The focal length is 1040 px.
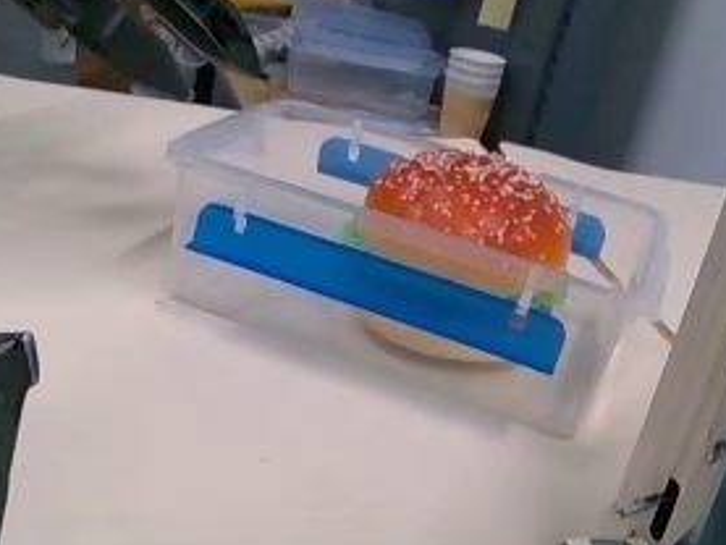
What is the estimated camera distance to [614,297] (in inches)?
15.02

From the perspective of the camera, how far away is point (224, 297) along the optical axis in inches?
16.90

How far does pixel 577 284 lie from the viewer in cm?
38.4

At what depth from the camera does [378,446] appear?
0.376m

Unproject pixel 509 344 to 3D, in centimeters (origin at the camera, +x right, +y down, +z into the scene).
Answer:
(5.5, 2.7, 39.2)

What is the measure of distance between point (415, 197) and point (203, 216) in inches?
3.32

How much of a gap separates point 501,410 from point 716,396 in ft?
0.519

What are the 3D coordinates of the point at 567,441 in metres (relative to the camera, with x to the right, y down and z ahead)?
(0.080, 0.066, 0.404)

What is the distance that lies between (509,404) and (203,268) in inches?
5.37

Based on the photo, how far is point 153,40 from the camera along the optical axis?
1.503 feet

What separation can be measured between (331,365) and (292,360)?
0.65 inches

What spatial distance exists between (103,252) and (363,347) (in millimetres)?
122

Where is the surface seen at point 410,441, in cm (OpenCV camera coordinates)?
(1.7, 6.3, 38.4)

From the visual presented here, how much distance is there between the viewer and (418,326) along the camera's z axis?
0.404m

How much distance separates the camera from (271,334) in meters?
0.432

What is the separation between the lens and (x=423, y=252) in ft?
1.292

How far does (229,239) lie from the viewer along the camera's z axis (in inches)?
16.12
